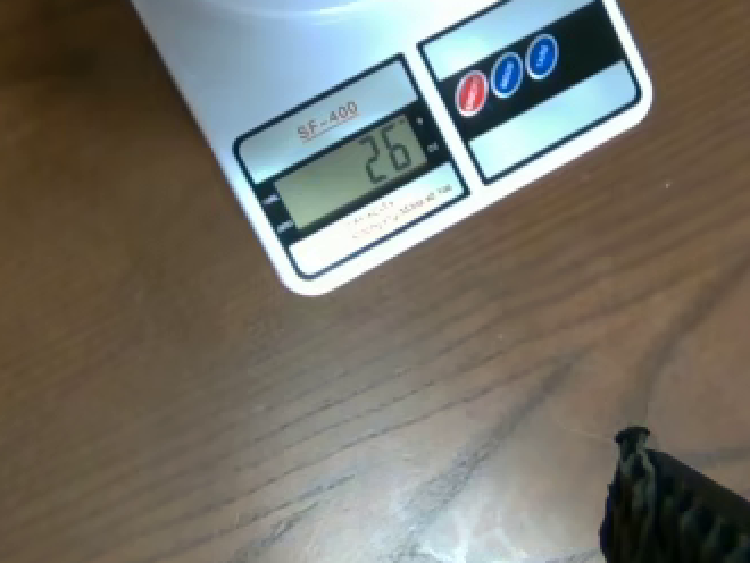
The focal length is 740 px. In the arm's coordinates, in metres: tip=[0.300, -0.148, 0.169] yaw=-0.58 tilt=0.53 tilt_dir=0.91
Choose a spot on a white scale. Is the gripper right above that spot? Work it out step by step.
White scale: pixel (392, 39)
Going straight down, the gripper lands at: (263, 355)
Offset right in the picture ≈ 0.042 m
Offset up in the picture ≈ 0.111 m
Picture right, in the arm's axes = (cos(yaw), sin(yaw)) = (cos(-0.58), sin(-0.58)) = (0.836, -0.548)
Picture up, in the arm's axes = (-sin(yaw), cos(yaw)) = (0.548, 0.836)
Move = offset right * picture right + offset up * picture up = 0.042 * (0.836, -0.548) + 0.111 * (0.548, 0.836) = (0.096, 0.070) m
Target = tip + move = (0.300, -0.148) + (0.096, 0.070) = (0.396, -0.078) m
Distance to move = sqrt(0.096^2 + 0.070^2) = 0.119 m
Lined up (within 0.02 m)? 0.119 >= 0.02, so no
